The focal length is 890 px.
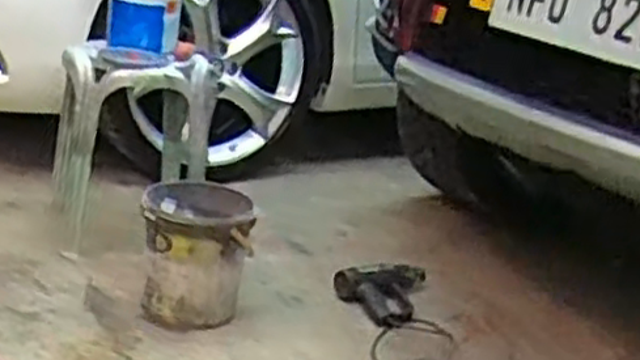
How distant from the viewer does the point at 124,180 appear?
2847mm

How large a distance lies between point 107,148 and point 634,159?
1.609 meters

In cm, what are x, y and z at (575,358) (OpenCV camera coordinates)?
(52.1, 37.0, 191.0)

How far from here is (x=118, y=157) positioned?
2693mm

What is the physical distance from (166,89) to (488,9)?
737 mm

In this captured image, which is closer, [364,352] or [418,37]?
[364,352]

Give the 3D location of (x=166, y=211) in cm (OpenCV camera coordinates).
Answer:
(-32.2, 6.5, 185.6)

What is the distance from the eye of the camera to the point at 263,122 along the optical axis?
295.7 cm

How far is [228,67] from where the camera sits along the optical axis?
2.700 meters

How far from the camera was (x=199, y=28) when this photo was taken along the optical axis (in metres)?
2.601

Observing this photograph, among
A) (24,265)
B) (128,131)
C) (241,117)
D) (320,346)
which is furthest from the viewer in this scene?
(241,117)

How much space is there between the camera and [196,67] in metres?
2.146

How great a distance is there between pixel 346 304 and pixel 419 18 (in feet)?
2.285

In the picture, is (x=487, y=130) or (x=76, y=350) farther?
(x=487, y=130)

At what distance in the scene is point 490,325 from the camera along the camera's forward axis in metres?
1.944

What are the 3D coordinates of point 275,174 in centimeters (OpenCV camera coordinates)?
(-14.0, -1.6, 278.4)

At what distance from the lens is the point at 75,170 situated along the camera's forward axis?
202.6 cm

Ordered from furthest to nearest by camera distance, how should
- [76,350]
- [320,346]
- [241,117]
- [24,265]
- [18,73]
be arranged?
[241,117] > [18,73] > [24,265] > [320,346] > [76,350]

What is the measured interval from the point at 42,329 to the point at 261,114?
1367 millimetres

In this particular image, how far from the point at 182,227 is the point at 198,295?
17.0 cm

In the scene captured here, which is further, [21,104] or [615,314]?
[21,104]

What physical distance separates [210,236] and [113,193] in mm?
1200

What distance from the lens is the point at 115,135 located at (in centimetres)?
259.7
